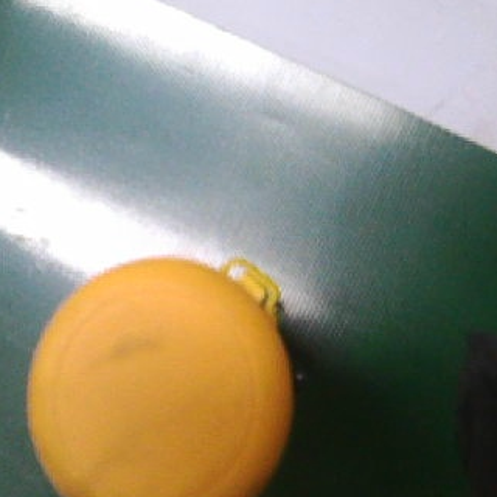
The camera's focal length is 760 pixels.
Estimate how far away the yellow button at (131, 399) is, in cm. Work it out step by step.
True size ≈ 3.8 cm
Edge pixels: (28, 399), (291, 399)
Apparent size = 291 - 28 = 263 px
Depth = focal length · true size / apparent size = 760 · 3.8 / 263 = 11.0 cm
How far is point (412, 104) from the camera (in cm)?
25.6
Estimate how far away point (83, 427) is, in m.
0.107
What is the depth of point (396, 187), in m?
0.180
